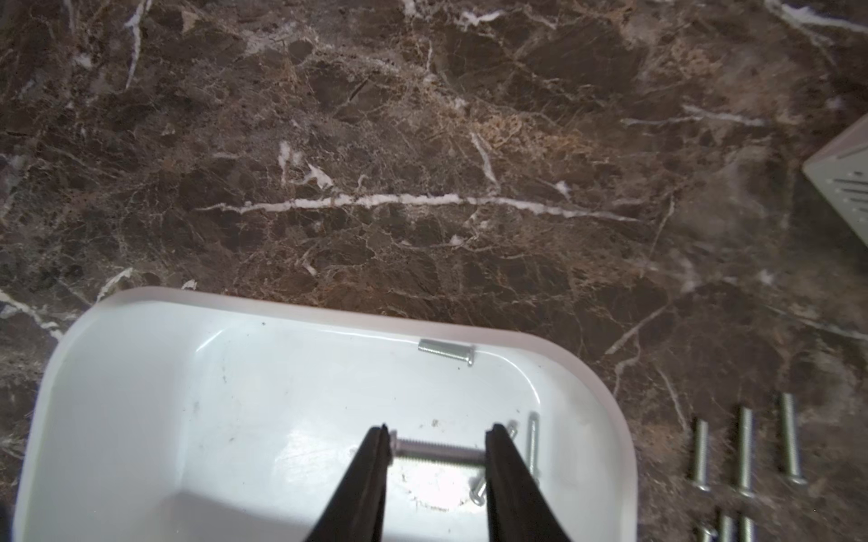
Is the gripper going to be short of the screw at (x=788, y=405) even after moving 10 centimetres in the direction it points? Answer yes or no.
No
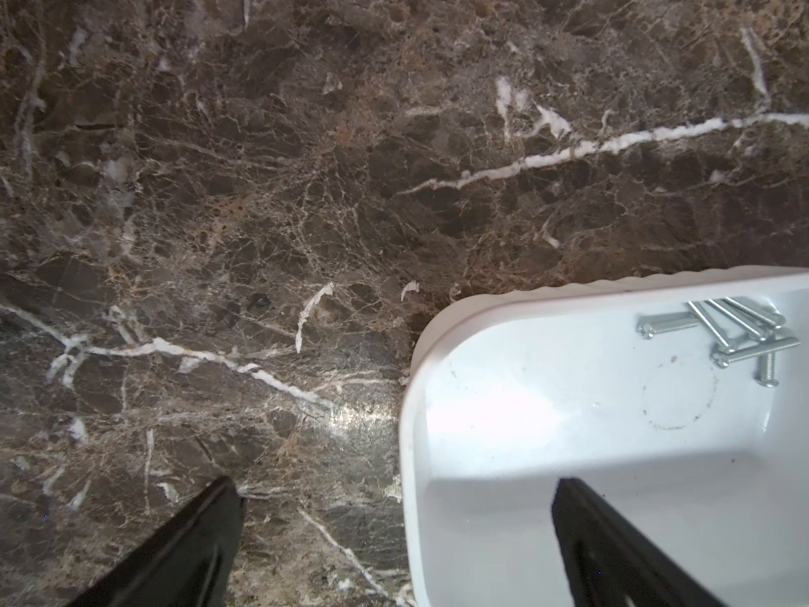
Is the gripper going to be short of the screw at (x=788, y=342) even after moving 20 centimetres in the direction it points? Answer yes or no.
No
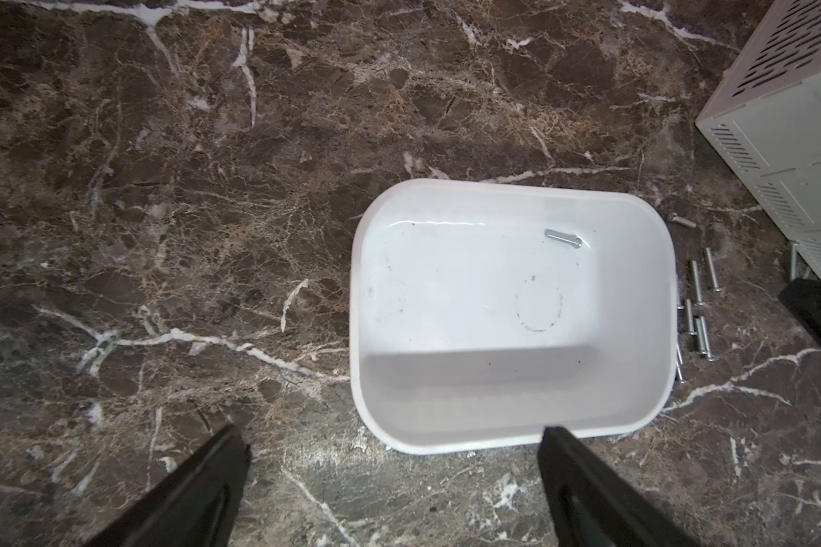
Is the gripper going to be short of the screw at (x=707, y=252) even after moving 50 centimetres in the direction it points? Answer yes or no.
No
